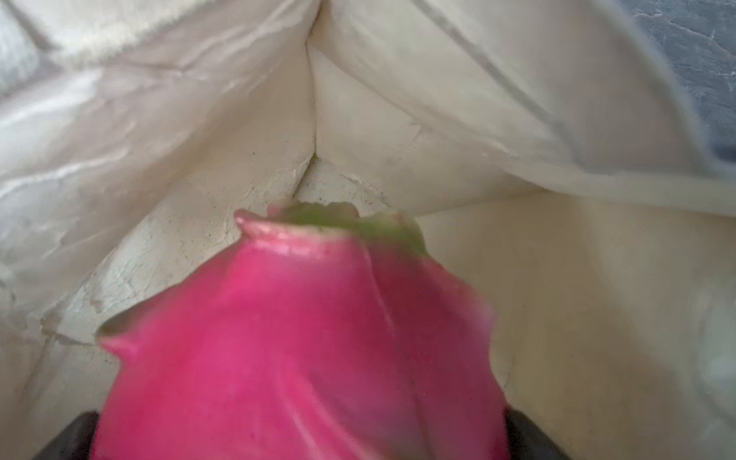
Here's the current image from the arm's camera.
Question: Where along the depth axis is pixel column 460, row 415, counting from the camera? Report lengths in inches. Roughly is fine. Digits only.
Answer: 3

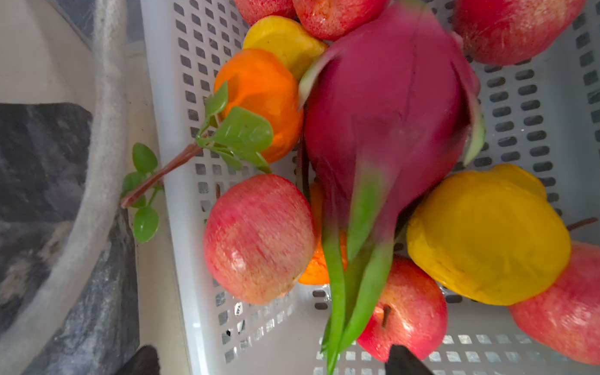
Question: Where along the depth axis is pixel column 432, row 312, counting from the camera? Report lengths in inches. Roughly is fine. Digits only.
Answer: 6

